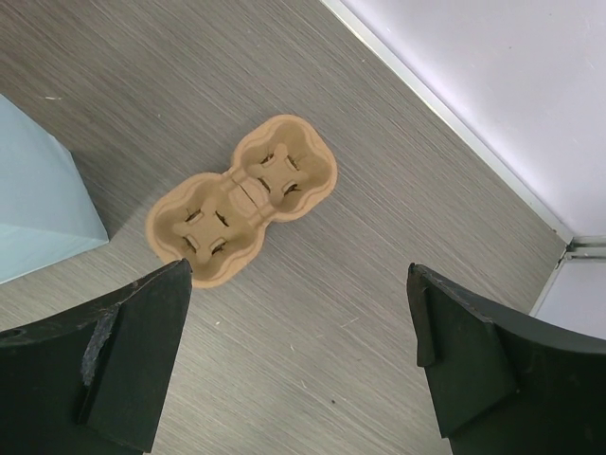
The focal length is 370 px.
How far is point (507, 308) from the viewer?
0.313 feet

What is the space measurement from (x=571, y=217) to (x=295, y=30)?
516 mm

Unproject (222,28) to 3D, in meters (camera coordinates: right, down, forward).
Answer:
(-0.102, -0.247, 0.460)

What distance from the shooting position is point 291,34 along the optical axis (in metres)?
0.485

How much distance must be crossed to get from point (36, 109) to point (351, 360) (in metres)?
0.468

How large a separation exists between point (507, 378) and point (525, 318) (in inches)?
0.84

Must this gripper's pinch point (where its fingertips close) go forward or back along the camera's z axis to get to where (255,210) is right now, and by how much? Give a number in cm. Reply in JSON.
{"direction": "forward", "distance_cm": 24.4}

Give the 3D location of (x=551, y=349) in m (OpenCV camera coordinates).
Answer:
(0.043, 0.021, 0.064)

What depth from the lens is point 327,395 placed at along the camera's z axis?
0.465 meters

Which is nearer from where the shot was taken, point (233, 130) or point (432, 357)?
point (432, 357)

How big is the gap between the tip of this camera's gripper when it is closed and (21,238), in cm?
19.1

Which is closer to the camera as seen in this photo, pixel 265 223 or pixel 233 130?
pixel 265 223

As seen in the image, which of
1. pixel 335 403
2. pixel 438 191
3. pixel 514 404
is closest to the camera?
pixel 514 404

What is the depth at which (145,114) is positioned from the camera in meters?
0.427

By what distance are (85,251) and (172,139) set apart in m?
0.157

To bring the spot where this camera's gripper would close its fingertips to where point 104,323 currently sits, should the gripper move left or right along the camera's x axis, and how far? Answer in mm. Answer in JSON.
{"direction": "left", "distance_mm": 44}

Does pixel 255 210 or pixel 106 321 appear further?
pixel 255 210

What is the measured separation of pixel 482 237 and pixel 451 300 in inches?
19.56

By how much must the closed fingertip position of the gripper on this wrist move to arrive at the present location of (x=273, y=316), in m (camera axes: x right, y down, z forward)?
(-0.035, 0.090, 0.303)

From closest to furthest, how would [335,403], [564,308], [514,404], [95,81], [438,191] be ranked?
[514,404] < [95,81] < [335,403] < [438,191] < [564,308]

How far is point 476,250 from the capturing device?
1.785 ft

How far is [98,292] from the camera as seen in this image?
0.401 metres

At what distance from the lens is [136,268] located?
1.356 ft

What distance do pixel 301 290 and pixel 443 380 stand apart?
0.359m

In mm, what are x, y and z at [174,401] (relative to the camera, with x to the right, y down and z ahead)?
(-146, 196, 414)

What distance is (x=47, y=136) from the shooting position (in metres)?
0.327

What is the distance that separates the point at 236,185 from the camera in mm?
390
